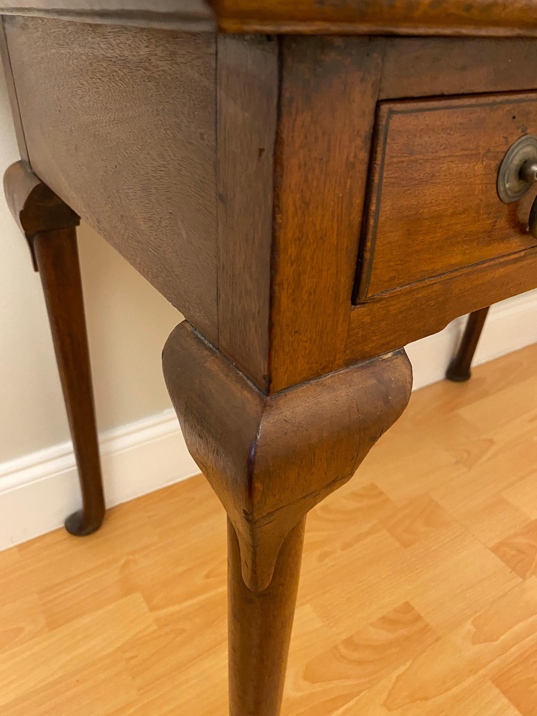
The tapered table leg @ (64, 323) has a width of 41 millimeters.
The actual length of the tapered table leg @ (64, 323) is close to 470 millimeters.
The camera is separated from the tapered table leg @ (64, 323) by 1051 millimeters.
